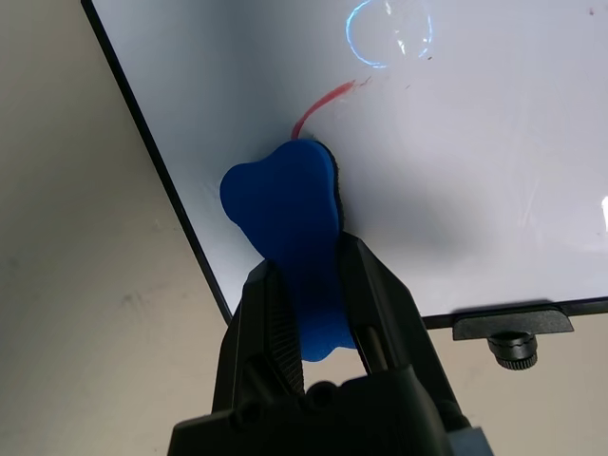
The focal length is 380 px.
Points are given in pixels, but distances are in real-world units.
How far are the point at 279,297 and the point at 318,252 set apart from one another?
22 millimetres

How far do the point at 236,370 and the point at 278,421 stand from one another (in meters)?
0.03

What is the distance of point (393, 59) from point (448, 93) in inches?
0.81

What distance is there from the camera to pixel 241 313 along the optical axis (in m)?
0.11

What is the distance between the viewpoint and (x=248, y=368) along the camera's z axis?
0.09 meters

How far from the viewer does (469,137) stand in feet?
0.40

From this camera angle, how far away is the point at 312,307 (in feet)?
0.45

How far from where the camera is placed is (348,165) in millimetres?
138

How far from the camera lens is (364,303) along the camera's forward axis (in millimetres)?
95

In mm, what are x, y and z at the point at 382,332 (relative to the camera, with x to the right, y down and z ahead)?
(19, 24, 86)

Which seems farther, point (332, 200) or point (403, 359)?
point (332, 200)

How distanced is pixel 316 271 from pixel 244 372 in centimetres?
5.1

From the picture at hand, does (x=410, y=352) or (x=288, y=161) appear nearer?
(x=410, y=352)

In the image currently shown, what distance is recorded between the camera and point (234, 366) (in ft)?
0.32

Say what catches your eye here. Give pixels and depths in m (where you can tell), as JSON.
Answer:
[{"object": "short red stroke", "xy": [328, 99]}, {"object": "black knob", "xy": [512, 347]}, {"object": "eraser", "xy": [285, 214], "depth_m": 0.128}]

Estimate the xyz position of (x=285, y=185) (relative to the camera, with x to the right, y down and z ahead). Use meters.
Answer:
(-0.004, -0.014, 0.125)

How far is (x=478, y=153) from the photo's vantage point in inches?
4.89

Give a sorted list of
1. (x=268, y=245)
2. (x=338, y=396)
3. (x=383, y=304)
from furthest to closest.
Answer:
(x=268, y=245), (x=383, y=304), (x=338, y=396)
